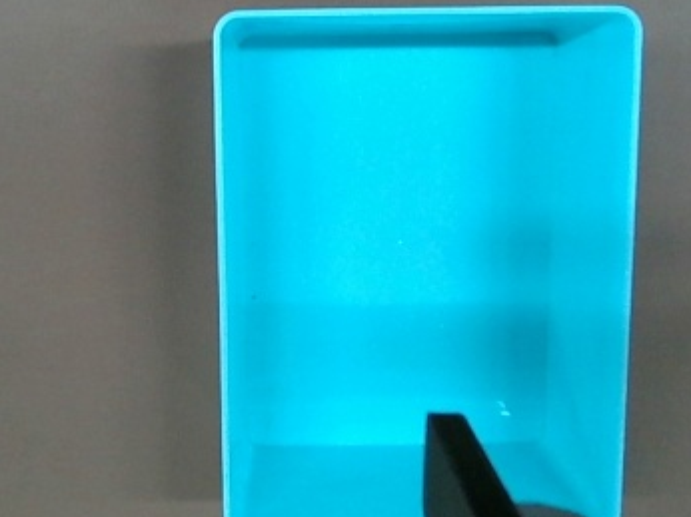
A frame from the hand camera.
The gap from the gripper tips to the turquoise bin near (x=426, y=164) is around 15.8 inches.
